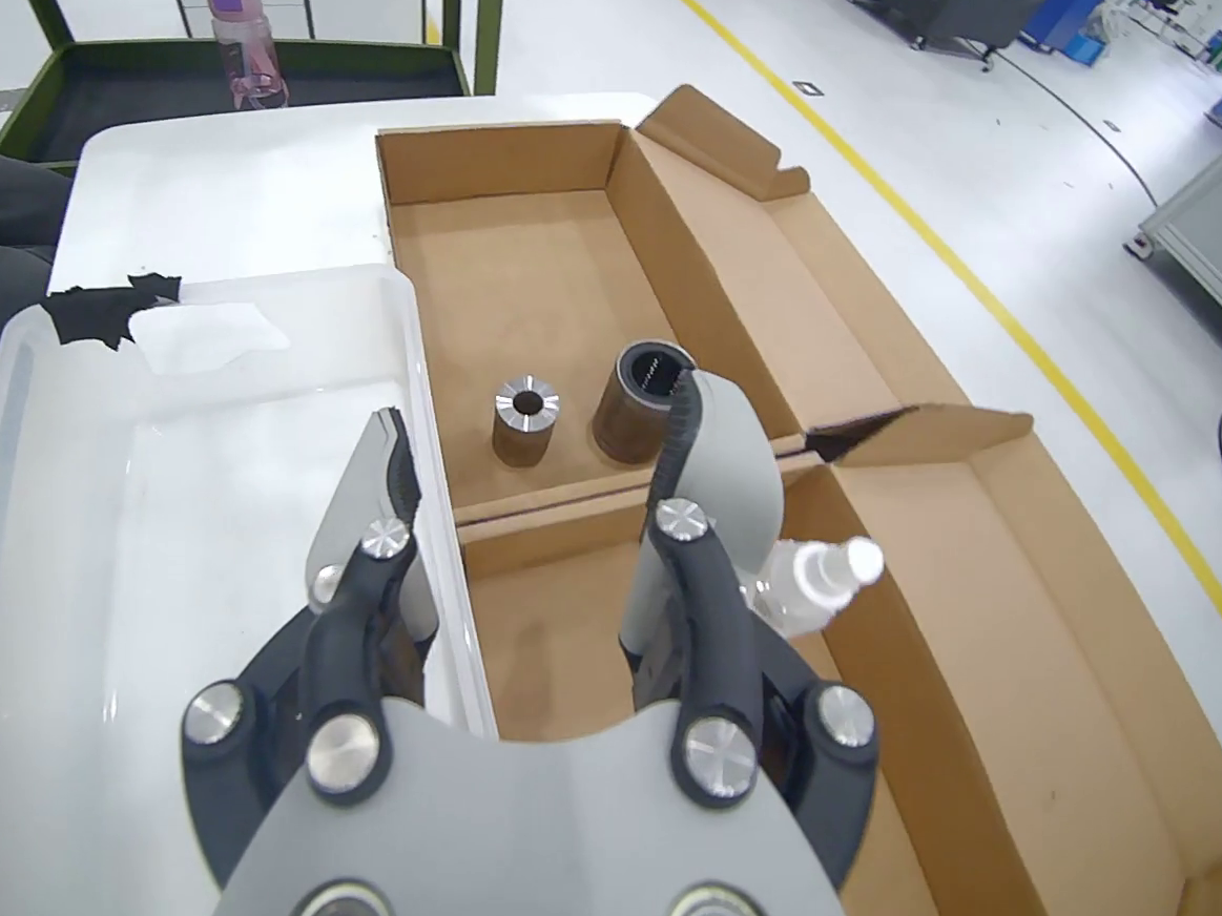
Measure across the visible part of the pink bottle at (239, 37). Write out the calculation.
Physical span ≈ 7.2 cm
Edge pixels: (218, 43), (270, 29)
Apparent span = √((270 − 218)² + (43 − 29)²) = 54 px
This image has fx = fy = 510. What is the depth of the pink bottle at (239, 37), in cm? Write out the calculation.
Distance from the camera = focal length × physical span ÷ apparent span = 510 × 7.2 ÷ 54 = 68.0 cm
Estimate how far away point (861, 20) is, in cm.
277.9
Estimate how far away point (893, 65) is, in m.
2.481
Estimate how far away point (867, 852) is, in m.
0.248
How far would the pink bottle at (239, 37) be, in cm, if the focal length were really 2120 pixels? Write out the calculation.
Distance from the camera = focal length × physical span ÷ apparent span = 2120 × 7.2 ÷ 54 = 282.7 cm
